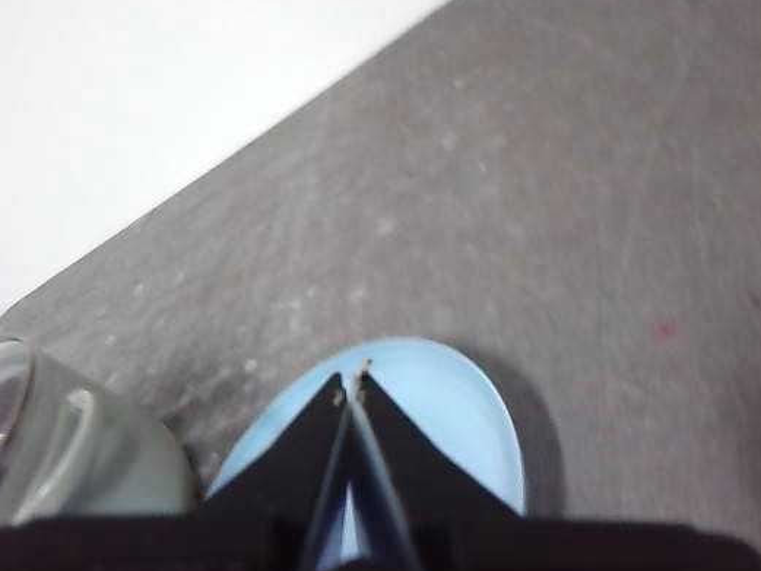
[request] left or right to line up w/ the blue plate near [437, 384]?
[reply] right
